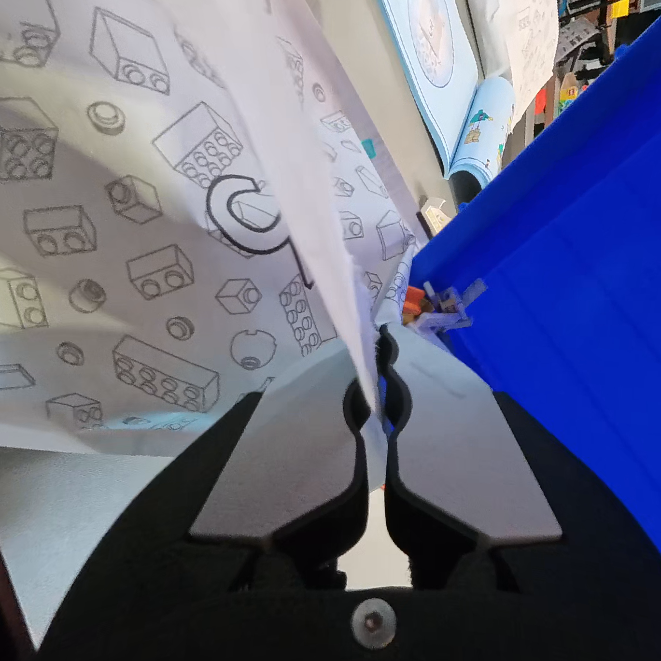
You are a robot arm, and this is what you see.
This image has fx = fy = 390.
The distance between the lens and the spot at (x=345, y=25) is twenty-five centimetres.
The spot at (x=183, y=549) sits six centimetres from the camera.
The depth of the spot at (x=35, y=153) is twelve centimetres.
